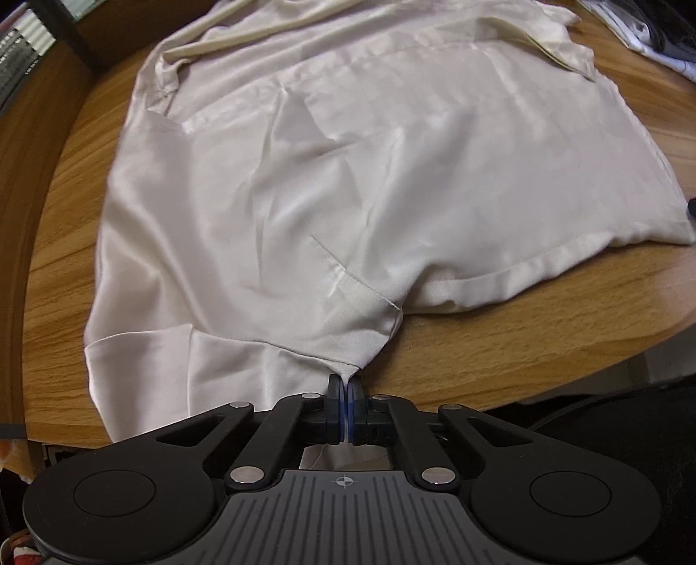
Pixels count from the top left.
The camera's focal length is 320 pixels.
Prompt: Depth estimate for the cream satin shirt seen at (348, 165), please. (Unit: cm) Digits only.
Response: 18.7

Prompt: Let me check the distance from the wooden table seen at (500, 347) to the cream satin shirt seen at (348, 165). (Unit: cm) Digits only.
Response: 13.8

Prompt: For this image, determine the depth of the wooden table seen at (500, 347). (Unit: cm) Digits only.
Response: 16.0

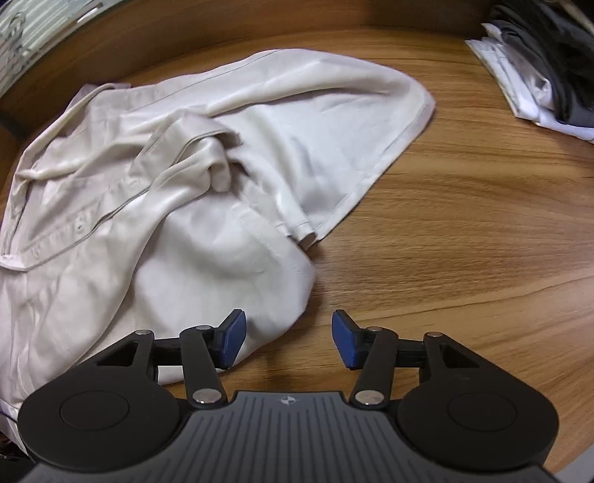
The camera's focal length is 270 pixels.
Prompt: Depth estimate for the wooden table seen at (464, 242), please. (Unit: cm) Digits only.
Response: 18.3

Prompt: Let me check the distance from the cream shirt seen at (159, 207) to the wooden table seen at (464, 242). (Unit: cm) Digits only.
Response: 23.6

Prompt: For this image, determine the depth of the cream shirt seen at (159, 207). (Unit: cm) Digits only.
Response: 19.7

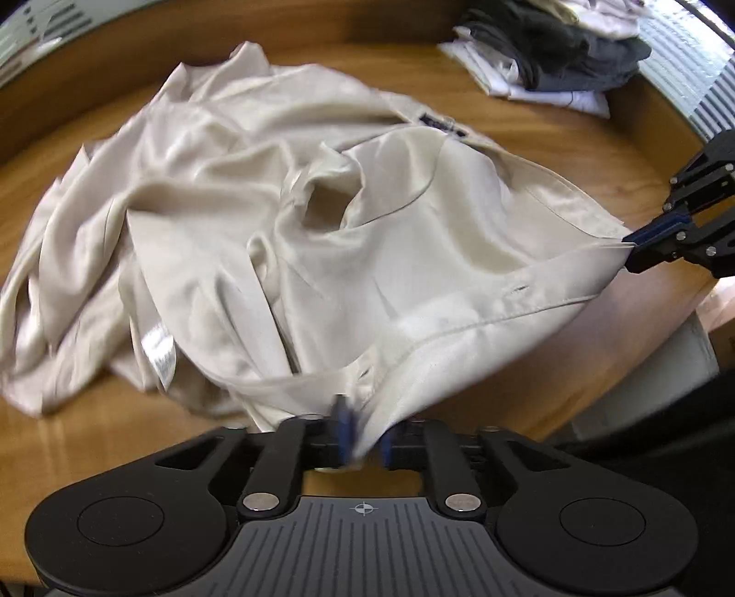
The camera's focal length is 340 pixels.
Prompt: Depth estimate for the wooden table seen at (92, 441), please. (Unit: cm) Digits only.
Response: 18.8

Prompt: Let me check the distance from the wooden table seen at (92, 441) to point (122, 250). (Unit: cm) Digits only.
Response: 15.7

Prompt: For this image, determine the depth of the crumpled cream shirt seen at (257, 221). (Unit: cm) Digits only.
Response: 23.8

